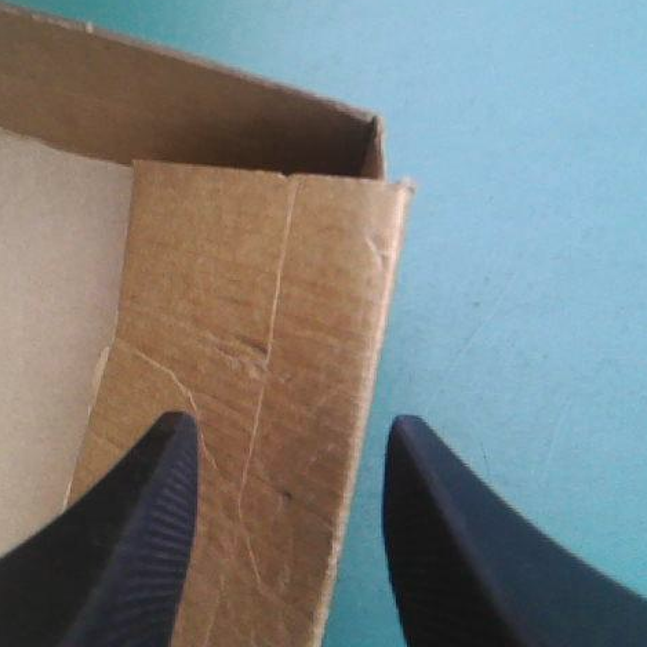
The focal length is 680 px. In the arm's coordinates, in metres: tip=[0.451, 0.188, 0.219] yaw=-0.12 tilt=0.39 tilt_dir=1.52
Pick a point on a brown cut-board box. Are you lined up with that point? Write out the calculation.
Brown cut-board box: pixel (40, 302)
Going straight down, the gripper lands at: (293, 382)
Error right in the picture ≈ -0.092 m
Error up in the picture ≈ 0.027 m
Picture right, in the arm's axes = (cos(yaw), sin(yaw)) = (cos(-0.12), sin(-0.12)) = (0.993, -0.120)
Picture up, in the arm's axes = (-sin(yaw), cos(yaw)) = (0.120, 0.993)
Move = error right · picture right + error up · picture up = -0.092 · (0.993, -0.120) + 0.027 · (0.120, 0.993) = (-0.088, 0.038) m
Goal = tip + move = (0.451, 0.188) + (-0.088, 0.038) = (0.363, 0.226) m
Distance to move = √((-0.088)² + 0.038²) = 0.096 m
Lined up (within 0.02 m)? 0.096 ≥ 0.02, so no
